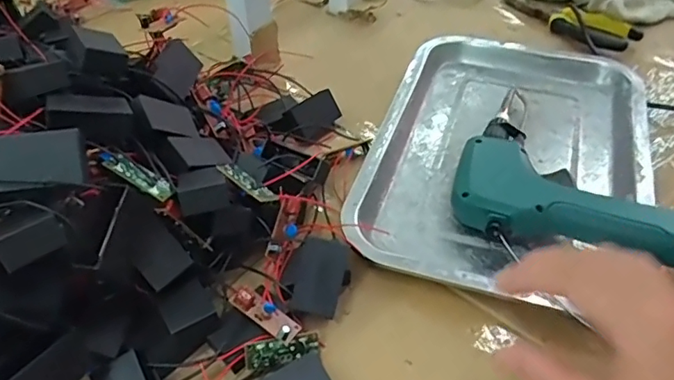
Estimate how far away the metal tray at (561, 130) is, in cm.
44.0
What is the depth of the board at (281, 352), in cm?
32.0
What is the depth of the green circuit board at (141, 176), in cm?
32.6
